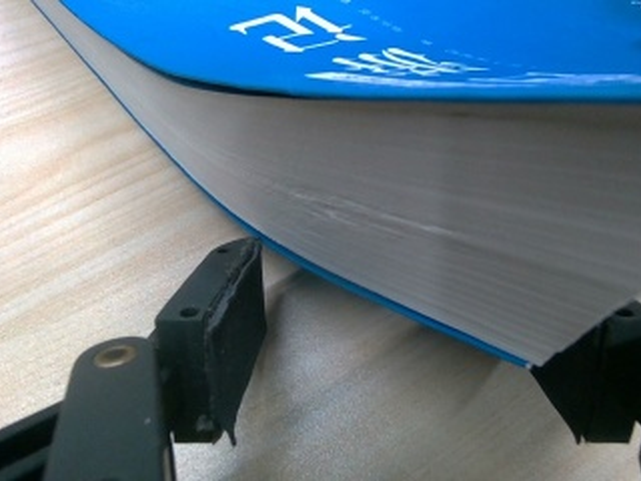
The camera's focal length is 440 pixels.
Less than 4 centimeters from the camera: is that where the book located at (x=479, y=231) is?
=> Nope
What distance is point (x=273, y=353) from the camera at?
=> 11.2 centimeters
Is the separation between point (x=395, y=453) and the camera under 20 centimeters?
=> Yep
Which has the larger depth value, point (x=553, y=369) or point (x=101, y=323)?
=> Point (x=101, y=323)
